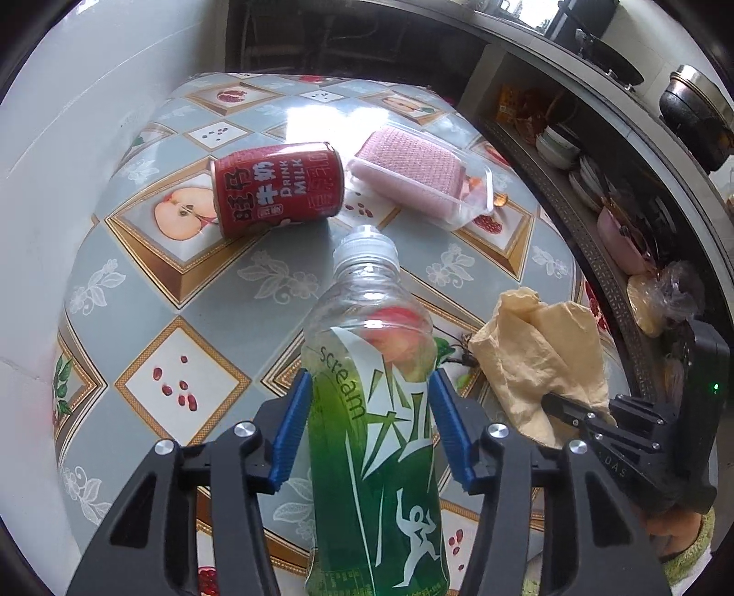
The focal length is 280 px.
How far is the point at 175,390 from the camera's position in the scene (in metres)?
0.137

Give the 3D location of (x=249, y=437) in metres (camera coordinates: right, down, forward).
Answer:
(-0.034, 0.038, 0.071)

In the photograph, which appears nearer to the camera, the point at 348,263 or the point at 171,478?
the point at 171,478

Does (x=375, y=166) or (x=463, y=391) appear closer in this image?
(x=463, y=391)

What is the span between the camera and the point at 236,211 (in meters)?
0.163

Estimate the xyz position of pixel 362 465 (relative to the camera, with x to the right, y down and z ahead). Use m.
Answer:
(-0.002, 0.060, 0.095)

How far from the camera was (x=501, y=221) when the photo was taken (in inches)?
11.72

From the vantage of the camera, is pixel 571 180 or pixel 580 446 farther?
pixel 571 180

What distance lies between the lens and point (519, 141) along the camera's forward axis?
77.4cm

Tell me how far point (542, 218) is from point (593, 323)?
22.0cm

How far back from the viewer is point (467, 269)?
0.245m

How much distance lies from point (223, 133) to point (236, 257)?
207 mm

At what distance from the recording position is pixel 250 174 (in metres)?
0.157

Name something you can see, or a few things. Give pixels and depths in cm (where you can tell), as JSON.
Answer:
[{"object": "clear plastic tray", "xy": [468, 202]}, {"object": "red milk drink can", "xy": [278, 188], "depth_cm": 16.7}, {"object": "tabletop", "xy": [152, 294], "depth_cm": 15.6}]

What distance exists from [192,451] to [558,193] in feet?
3.198

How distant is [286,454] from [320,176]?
16.9 centimetres

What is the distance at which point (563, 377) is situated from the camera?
0.178 meters

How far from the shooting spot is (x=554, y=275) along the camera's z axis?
0.909 ft
